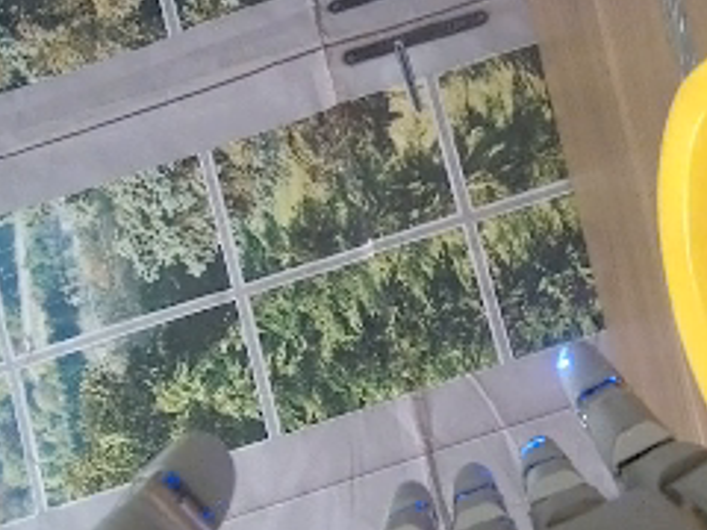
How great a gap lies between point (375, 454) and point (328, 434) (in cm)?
4.1

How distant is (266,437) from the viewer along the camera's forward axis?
1.755 feet

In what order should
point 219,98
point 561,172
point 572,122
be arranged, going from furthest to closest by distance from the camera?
point 219,98
point 561,172
point 572,122

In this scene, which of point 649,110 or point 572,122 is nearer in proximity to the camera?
point 649,110

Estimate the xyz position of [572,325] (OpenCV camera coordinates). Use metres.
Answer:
(0.179, 0.045, 0.515)

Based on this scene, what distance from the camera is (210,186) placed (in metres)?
0.590

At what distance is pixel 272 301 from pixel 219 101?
0.535ft

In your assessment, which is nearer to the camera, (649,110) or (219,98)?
(649,110)

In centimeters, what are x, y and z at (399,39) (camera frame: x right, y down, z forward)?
(4.3, -16.8, 58.5)

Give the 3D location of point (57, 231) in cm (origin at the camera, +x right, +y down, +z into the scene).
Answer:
(-23.9, -1.9, 60.4)

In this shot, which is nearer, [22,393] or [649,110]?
[649,110]

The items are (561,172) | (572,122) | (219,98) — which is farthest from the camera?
(219,98)

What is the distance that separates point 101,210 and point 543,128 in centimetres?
37.2

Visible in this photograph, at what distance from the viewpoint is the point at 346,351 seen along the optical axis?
0.540 metres

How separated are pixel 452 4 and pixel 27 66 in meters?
0.364

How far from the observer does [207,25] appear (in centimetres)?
62.0

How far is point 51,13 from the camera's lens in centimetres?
65.0

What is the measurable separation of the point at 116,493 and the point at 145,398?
0.073 m

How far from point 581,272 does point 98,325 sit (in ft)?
1.306

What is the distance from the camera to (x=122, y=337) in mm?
574

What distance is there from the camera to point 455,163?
557mm

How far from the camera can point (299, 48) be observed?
598mm

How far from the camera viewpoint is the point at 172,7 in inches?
24.82
